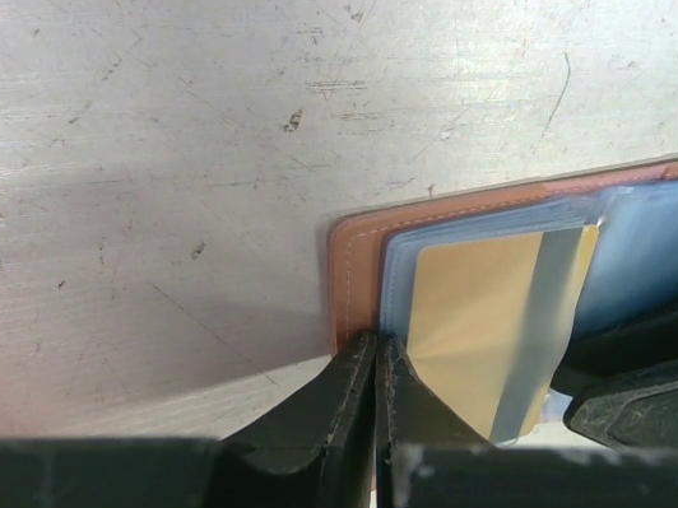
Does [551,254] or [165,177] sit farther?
[551,254]

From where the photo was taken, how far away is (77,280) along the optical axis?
0.375ft

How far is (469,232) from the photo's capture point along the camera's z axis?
137 millimetres

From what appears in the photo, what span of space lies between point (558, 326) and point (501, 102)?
0.08 meters

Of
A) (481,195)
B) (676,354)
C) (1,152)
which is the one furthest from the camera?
(676,354)

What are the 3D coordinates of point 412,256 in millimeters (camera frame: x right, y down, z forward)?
(18, 1, 135)

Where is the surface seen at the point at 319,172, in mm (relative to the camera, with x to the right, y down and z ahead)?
(-4, -17, 119)

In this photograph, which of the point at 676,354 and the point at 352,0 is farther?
the point at 676,354

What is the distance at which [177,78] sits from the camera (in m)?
0.10

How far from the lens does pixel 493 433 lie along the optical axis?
18.2cm

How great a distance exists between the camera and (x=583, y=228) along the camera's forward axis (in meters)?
0.15

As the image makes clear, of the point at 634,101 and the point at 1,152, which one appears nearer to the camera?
the point at 1,152

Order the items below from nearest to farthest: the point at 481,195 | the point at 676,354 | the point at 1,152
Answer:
the point at 1,152 < the point at 481,195 < the point at 676,354

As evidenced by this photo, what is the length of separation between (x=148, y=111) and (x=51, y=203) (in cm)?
2.4

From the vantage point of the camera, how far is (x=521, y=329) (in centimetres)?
16.0

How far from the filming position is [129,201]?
0.11 m

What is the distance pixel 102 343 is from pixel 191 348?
1.9 centimetres

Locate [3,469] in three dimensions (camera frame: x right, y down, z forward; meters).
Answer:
(-0.019, 0.012, 0.033)

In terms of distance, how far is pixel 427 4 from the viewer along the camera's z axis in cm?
10.6

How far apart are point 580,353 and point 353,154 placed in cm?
10.5

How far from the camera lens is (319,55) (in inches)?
4.14

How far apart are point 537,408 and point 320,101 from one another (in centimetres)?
13.2

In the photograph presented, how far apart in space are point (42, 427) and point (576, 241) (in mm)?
143
